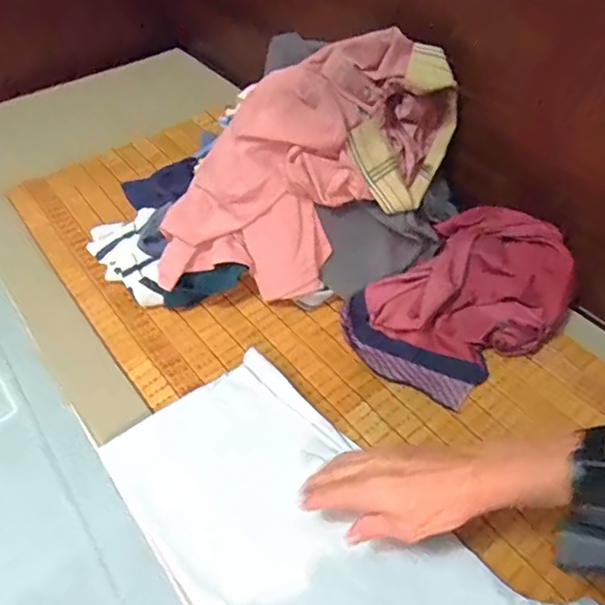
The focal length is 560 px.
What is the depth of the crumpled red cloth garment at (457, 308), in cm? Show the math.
Opposite edges: (382, 377), (559, 230)
Real size ≈ 29.3 cm
Size in the image = √((559 - 382)² + (377 - 230)²) = 230 px
Depth = focal length · real size / size in the image = 560 · 29.3 / 230 = 71.3 cm
